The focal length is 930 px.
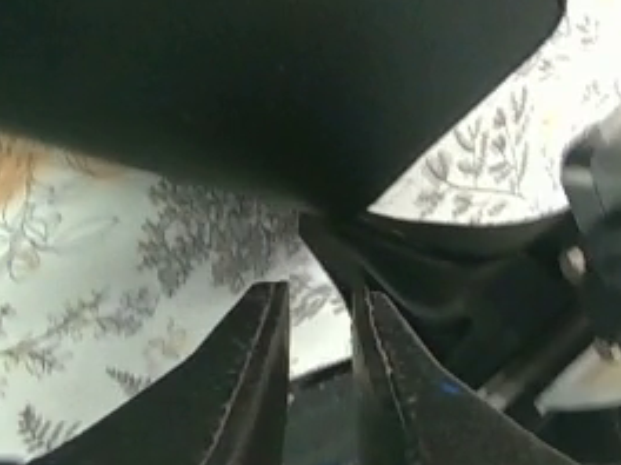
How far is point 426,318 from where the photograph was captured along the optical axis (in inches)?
9.28

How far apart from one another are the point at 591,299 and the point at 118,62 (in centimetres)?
11.0

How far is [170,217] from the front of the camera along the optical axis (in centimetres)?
27.2

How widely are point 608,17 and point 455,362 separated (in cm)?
28.0

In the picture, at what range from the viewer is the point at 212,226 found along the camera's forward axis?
0.951ft

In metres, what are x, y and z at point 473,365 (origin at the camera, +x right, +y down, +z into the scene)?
(0.038, 0.031, 0.217)

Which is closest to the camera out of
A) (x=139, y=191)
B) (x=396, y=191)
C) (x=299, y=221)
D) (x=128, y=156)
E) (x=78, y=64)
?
(x=78, y=64)

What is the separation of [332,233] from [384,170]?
0.027 m

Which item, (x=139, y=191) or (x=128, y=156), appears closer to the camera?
(x=128, y=156)

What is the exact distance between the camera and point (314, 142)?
0.264 m

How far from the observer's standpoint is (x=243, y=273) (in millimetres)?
314

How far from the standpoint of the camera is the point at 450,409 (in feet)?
0.306

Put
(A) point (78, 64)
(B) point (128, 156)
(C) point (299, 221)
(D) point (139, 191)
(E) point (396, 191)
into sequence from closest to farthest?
1. (A) point (78, 64)
2. (B) point (128, 156)
3. (D) point (139, 191)
4. (C) point (299, 221)
5. (E) point (396, 191)

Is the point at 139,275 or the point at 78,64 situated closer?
the point at 78,64

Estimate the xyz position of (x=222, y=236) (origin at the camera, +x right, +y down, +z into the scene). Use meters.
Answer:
(-0.028, 0.001, 0.296)

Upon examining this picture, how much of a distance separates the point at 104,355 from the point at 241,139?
0.085 metres

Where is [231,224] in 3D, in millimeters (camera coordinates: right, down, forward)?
(-25, -3, 296)

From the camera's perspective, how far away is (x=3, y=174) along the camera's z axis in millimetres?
219

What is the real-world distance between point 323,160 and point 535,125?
0.197m

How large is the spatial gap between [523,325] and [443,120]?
104 millimetres

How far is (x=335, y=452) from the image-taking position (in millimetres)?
454

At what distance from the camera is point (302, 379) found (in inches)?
15.41

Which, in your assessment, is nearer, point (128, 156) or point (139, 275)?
point (128, 156)
